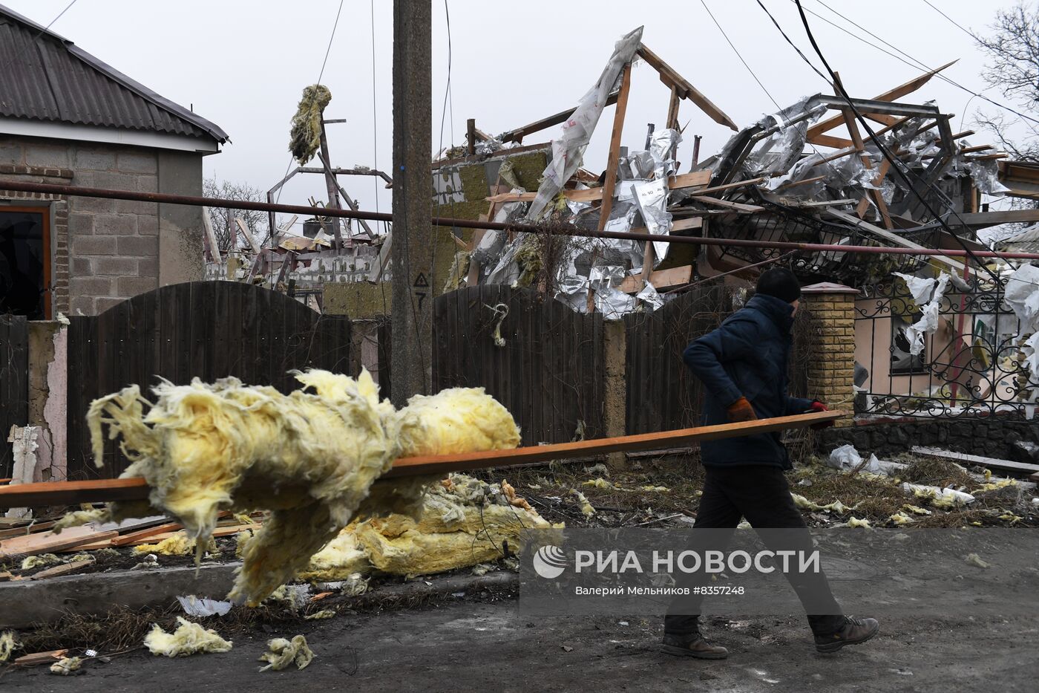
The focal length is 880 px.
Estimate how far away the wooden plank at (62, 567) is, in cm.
517.2
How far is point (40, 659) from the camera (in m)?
4.262
